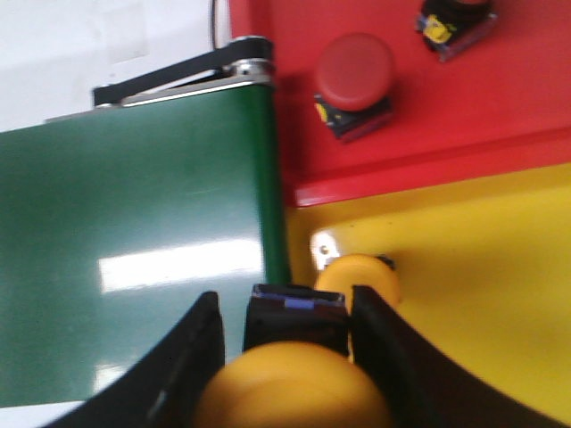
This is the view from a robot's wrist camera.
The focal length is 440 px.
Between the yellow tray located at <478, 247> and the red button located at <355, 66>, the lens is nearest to the red button.
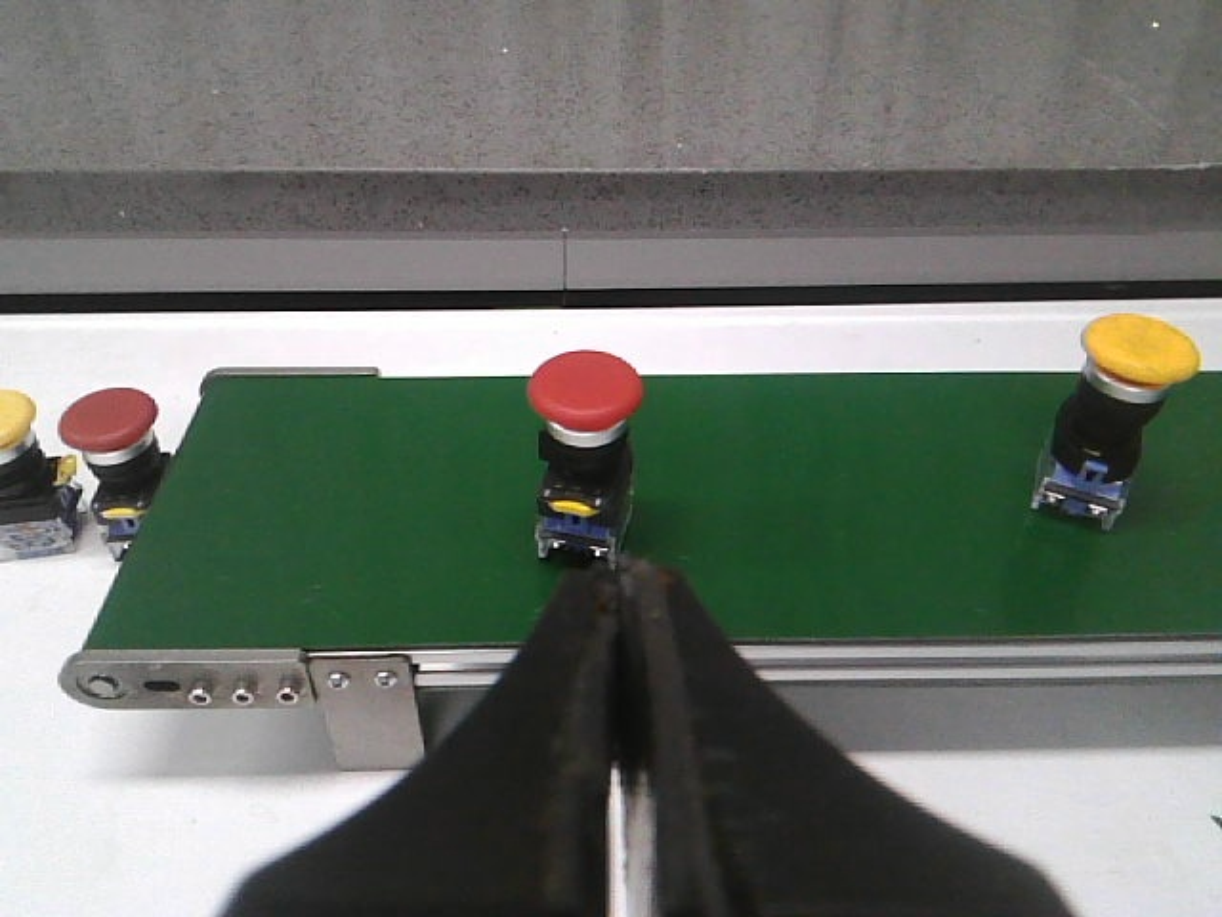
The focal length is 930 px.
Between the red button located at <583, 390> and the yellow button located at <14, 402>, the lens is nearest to the red button.
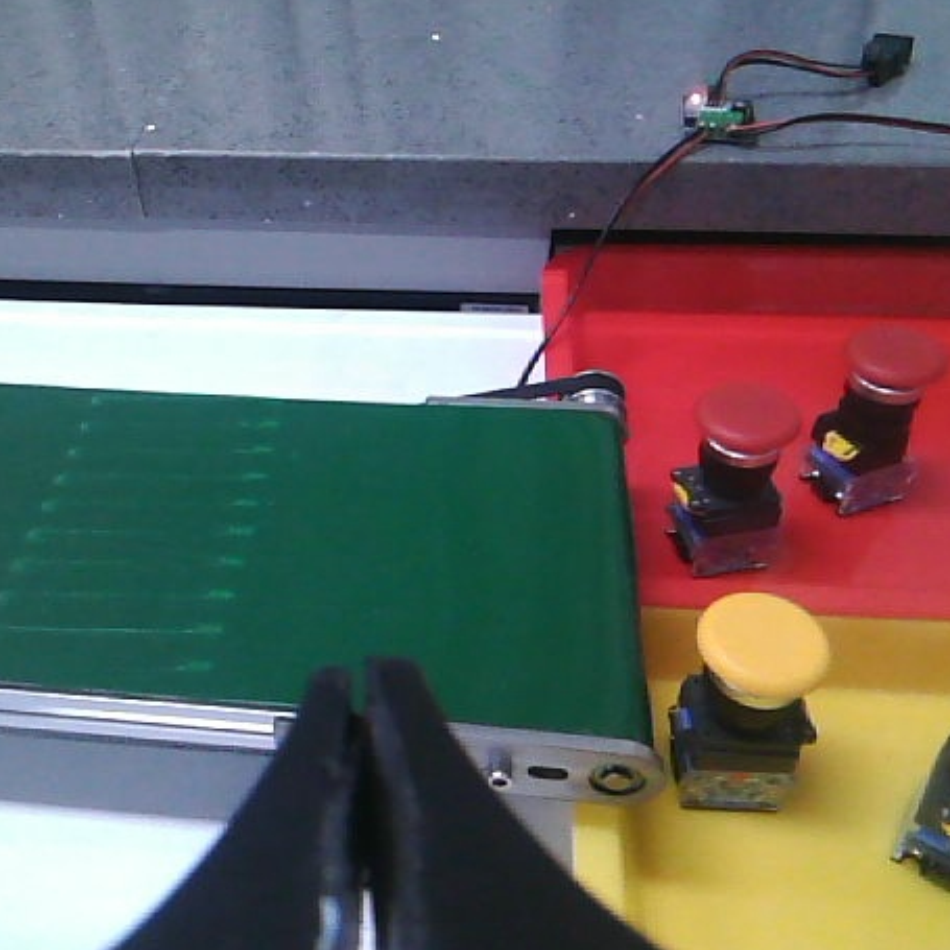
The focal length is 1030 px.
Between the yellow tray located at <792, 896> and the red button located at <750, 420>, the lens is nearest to the yellow tray.
